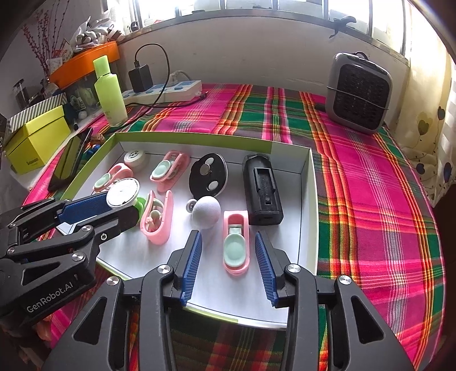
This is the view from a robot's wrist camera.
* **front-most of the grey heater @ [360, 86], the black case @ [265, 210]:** the black case
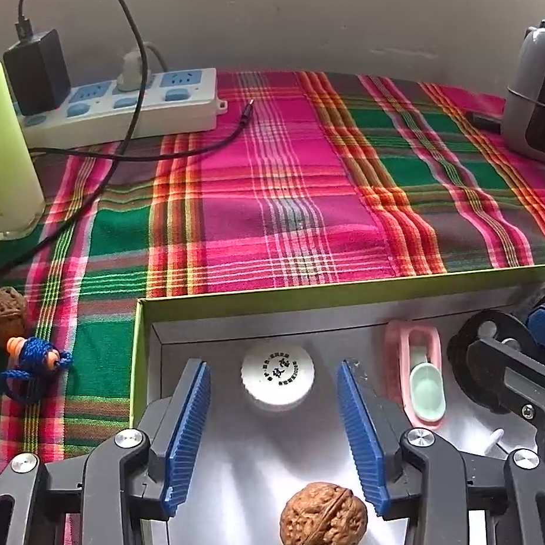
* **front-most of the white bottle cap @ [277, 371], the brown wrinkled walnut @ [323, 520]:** the brown wrinkled walnut
